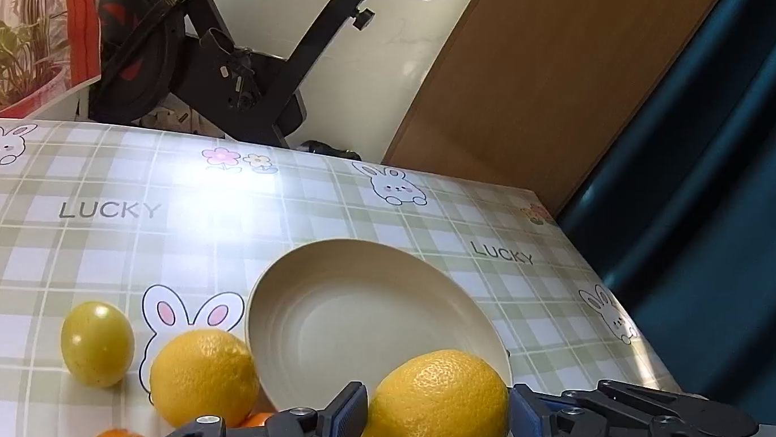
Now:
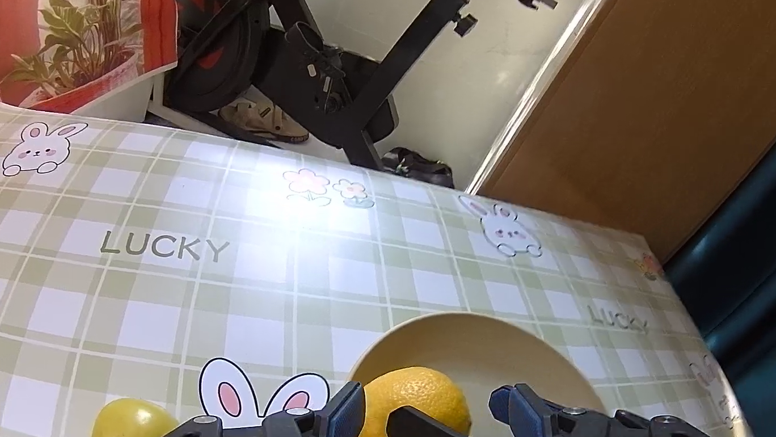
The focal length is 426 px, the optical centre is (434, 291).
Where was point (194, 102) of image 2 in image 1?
[117, 114]
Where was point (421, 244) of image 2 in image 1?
[317, 198]
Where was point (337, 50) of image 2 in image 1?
[247, 51]
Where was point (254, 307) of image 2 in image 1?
[183, 247]
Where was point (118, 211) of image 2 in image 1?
[70, 187]
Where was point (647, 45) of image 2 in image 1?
[519, 19]
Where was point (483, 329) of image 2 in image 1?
[367, 252]
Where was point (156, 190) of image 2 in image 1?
[100, 170]
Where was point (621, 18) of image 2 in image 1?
out of view
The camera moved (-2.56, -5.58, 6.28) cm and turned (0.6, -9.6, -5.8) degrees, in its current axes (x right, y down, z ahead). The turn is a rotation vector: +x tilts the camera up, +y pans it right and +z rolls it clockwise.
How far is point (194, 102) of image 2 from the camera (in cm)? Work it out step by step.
Match in image 1: (117, 114)
Lens distortion: too large to triangulate
Estimated depth ≈ 94.6 cm
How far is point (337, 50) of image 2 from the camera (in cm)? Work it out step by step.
Match in image 1: (247, 51)
Lens distortion: too large to triangulate
Estimated depth ≈ 70.6 cm
